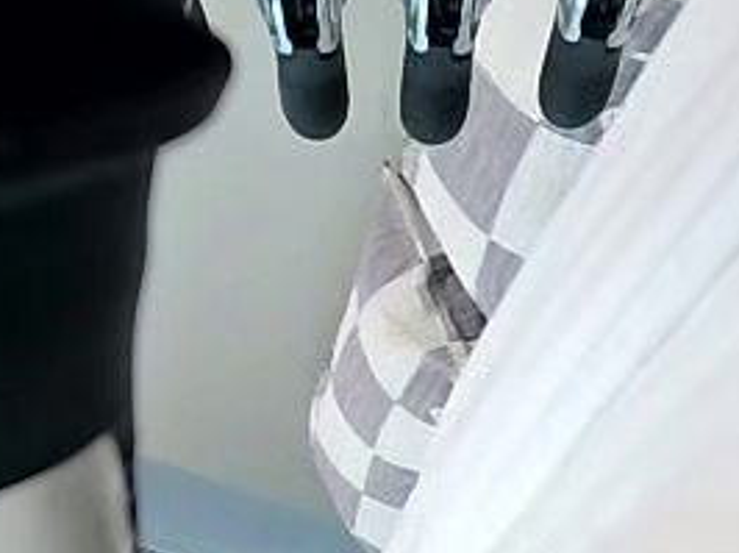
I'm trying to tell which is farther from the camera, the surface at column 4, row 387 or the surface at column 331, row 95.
surface at column 331, row 95
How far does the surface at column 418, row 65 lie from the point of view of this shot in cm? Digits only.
19
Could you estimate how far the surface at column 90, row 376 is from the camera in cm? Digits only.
6
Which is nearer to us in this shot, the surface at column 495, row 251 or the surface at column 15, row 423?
surface at column 15, row 423
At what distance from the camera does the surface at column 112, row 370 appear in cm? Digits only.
6
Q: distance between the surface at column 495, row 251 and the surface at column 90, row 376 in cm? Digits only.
77
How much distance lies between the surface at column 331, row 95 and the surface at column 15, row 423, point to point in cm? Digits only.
15
